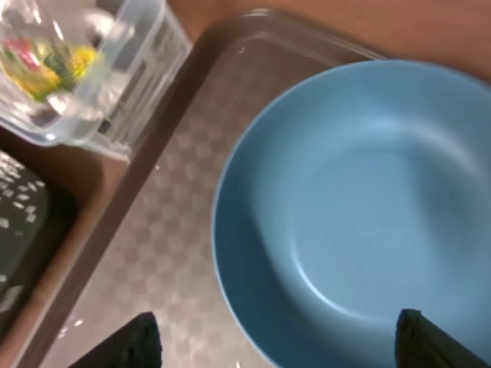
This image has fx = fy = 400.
**Question:** Which way is the blue plate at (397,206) from the fingertips, left or right, and how far? A rough figure will do.
**Answer:** It's 0.09 m right.

**Question:** How far forward along the gripper's axis does the blue plate sit relative to the gripper's fingertips? A rough figure will do.
**Answer:** Still 0.18 m.

